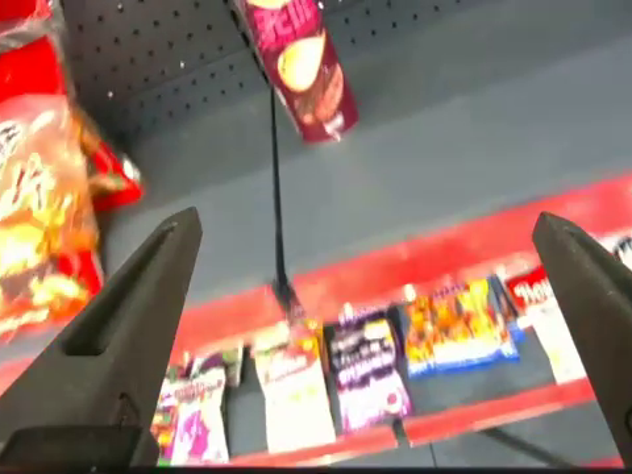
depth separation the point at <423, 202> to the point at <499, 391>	27.0 centimetres
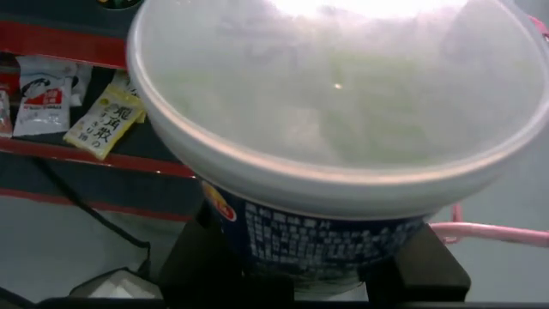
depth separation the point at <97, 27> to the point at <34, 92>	38.8 centimetres
